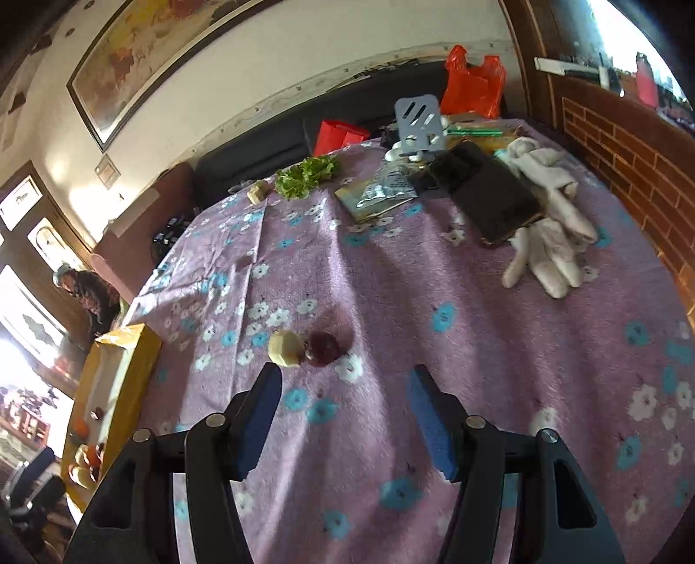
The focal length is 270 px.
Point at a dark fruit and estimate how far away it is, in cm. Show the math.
Location: (322, 347)
Endpoints: (313, 332), (327, 364)
Apparent size = √((327 − 313)² + (364 − 332)²) = 35 px
Actual size ≈ 2.8 cm
Depth = focal length × actual size ÷ apparent size = 270 × 2.8 ÷ 35 = 21.6 cm
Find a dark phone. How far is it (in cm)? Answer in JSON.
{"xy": [498, 204], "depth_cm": 21.8}
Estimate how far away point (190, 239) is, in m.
0.57
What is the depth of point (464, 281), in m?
0.20
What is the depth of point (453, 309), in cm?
19.0
